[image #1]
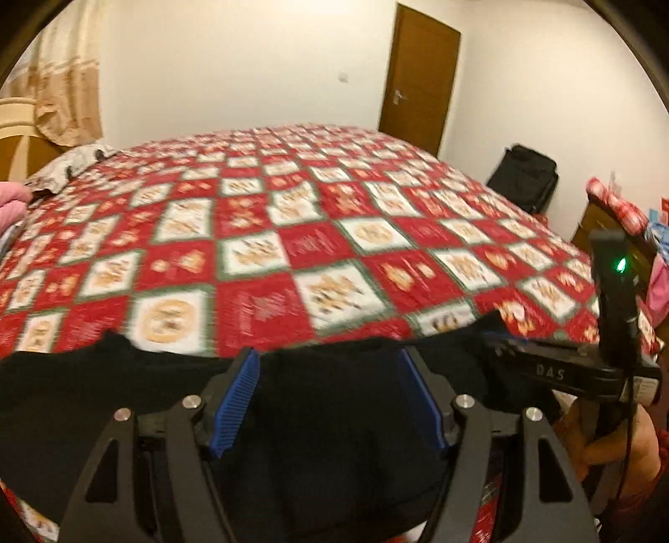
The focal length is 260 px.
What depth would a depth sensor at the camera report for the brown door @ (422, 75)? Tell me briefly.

Approximately 181.7 cm.

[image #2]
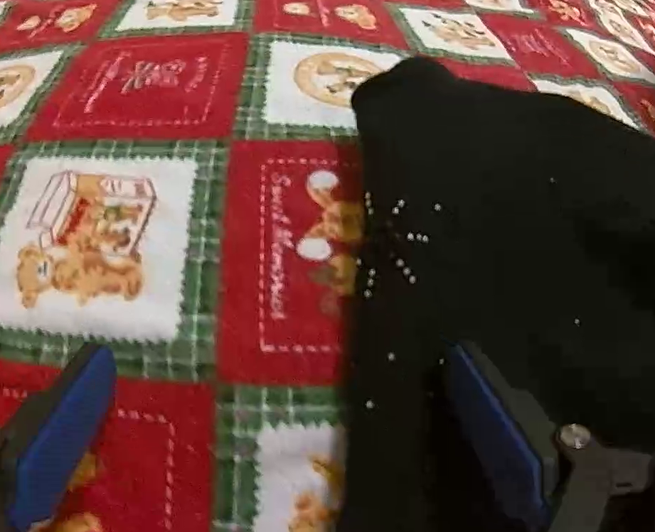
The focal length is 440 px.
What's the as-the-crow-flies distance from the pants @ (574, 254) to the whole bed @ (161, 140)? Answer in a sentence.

That's roughly 16.4 cm.

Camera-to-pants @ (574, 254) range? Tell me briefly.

Around 13.9 cm.

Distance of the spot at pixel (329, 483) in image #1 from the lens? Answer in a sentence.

The spot at pixel (329, 483) in image #1 sits about 11.8 cm away.

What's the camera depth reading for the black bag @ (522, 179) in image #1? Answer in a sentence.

It's about 155.7 cm away.

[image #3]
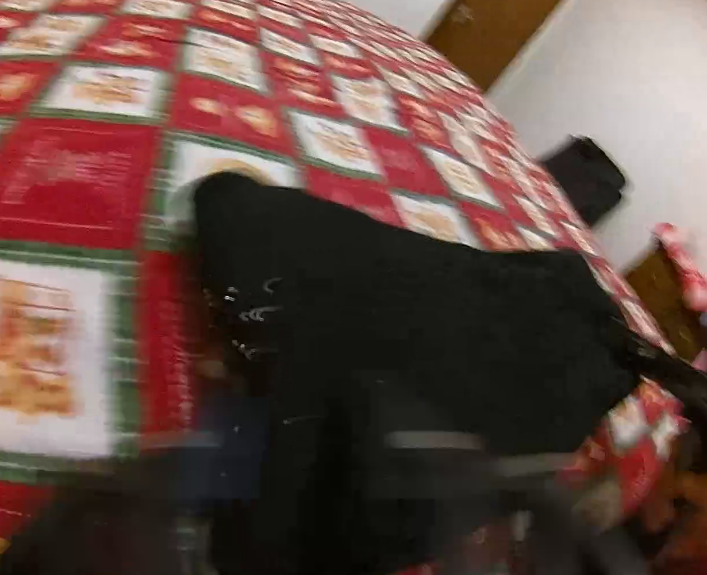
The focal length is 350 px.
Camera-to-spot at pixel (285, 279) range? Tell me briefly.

12.5 cm or so.

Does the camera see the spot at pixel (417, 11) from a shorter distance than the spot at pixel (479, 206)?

nope

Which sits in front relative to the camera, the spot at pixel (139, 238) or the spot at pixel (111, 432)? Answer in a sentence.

The spot at pixel (111, 432) is nearer.

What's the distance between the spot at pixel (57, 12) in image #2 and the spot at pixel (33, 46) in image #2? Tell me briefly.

Somewhere around 5.6 cm.

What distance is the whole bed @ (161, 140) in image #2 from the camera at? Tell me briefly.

Approximately 16.0 cm.

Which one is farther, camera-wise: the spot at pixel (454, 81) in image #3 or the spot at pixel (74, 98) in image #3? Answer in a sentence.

The spot at pixel (454, 81) in image #3 is further away.

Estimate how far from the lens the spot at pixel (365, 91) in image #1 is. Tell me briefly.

Maybe 189.9 cm.

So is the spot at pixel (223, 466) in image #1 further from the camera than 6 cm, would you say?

yep

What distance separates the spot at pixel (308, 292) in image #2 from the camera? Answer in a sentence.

The camera is 13.4 cm from the spot at pixel (308, 292) in image #2.

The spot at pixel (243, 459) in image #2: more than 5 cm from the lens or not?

yep

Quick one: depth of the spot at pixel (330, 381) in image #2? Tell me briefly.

Somewhere near 12.1 cm.

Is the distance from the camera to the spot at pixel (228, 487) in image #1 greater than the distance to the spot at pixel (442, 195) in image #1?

nope

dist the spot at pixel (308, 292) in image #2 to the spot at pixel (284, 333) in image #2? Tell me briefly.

About 1.5 cm apart.

